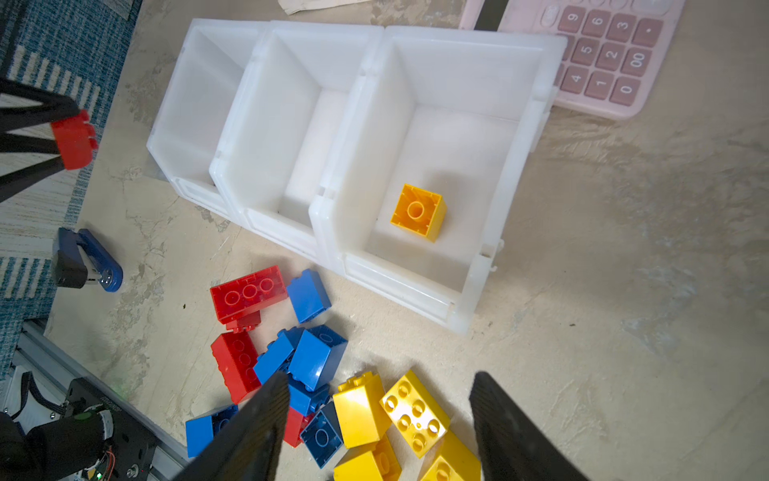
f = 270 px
(1) I'm about to grab the blue brick @ (305, 289). How wide is it, in cm?
Solution: 3.5
(2) To pick up the yellow brick @ (364, 421), how wide is it across, in cm?
Solution: 3.6
(3) How far away does the pink calculator @ (618, 34) sit from the point where this was shot, in cm?
Solution: 19.9
(4) Now find how far the pink calculator @ (618, 34) is from the blue brick @ (305, 289). In cm, please.
Solution: 32.0
